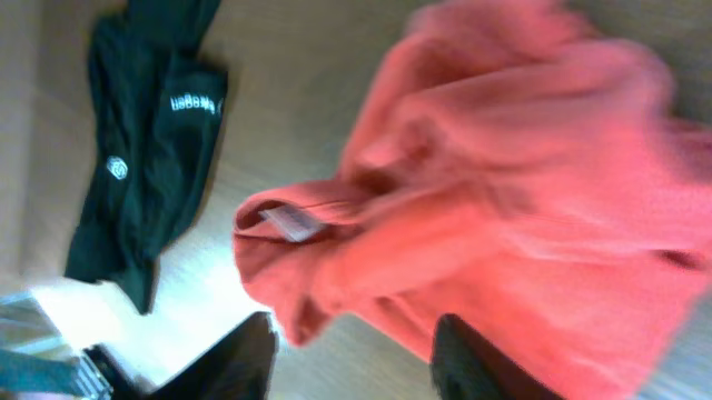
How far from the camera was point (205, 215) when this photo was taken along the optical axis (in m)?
0.389

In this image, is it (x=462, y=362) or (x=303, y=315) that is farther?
(x=303, y=315)

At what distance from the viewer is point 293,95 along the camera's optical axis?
0.320 meters

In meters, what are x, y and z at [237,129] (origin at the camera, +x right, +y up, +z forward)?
(-0.115, 0.069, 0.359)

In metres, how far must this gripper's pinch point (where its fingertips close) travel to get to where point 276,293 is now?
0.114

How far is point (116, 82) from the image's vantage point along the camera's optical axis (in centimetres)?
44.4

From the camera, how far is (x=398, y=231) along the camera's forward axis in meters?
0.160

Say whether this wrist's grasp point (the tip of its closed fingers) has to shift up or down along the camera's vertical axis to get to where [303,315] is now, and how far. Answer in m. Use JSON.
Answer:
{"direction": "down", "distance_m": 0.029}

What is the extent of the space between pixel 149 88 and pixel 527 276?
418 mm

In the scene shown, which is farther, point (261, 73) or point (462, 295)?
point (261, 73)

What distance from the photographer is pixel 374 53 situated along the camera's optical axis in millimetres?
276

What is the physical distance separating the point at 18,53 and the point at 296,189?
2.396 ft

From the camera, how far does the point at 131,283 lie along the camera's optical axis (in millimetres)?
458

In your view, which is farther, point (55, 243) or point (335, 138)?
point (55, 243)

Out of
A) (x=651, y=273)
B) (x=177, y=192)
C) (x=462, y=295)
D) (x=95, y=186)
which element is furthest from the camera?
(x=95, y=186)

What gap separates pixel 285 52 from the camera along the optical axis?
1.063 ft

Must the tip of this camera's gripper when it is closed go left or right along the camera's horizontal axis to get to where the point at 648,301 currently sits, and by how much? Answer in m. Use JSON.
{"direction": "right", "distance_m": 0.138}

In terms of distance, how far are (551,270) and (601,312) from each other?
2.9 centimetres

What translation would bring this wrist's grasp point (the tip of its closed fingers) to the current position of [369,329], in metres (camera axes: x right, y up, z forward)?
(0.014, -0.067, 0.187)

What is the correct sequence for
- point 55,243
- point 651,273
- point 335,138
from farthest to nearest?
point 55,243
point 335,138
point 651,273

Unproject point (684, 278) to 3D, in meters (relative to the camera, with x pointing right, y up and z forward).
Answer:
(0.146, -0.035, 0.157)

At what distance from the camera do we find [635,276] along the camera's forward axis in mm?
168

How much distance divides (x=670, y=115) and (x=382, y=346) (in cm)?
23.0

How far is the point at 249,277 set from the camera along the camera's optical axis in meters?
0.207

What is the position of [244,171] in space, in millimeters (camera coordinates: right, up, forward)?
(-107, 27, 355)

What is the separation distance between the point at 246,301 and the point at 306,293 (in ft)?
0.621

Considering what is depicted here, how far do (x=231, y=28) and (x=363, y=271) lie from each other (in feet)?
1.014
